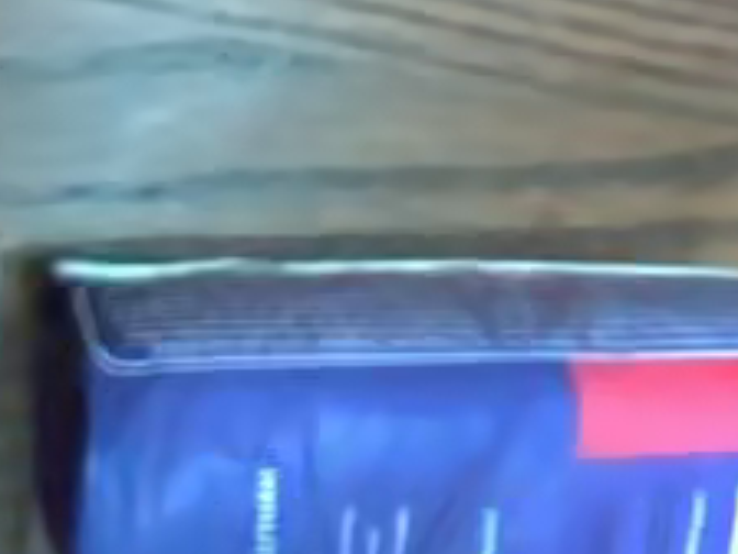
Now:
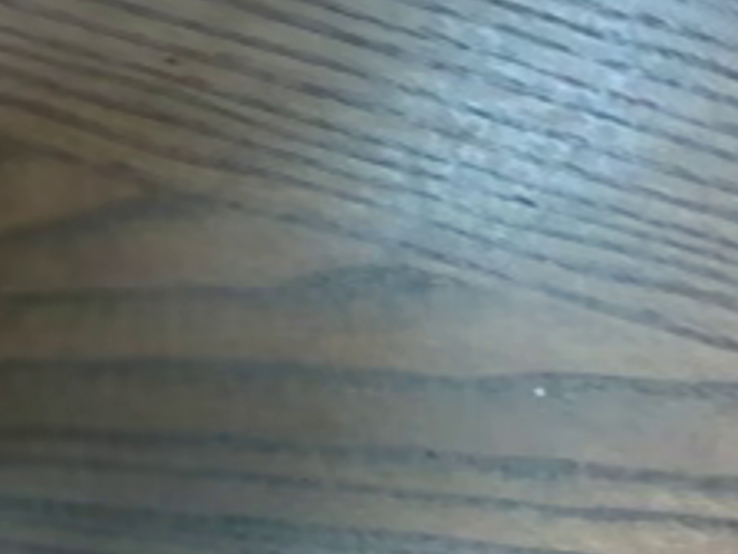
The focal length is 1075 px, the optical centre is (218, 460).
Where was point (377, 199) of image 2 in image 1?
out of view
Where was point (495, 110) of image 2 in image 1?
out of view
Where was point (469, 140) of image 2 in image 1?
out of view
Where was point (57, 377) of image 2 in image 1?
out of view
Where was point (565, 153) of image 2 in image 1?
out of view
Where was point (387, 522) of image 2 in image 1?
out of view
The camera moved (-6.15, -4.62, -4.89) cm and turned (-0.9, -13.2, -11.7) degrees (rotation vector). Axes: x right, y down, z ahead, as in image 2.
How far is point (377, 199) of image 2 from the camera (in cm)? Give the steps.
Match in image 1: out of view, so can't triangulate
Estimated depth ≈ 19.8 cm
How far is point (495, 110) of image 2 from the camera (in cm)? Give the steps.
Match in image 1: out of view, so can't triangulate
Estimated depth ≈ 19.3 cm
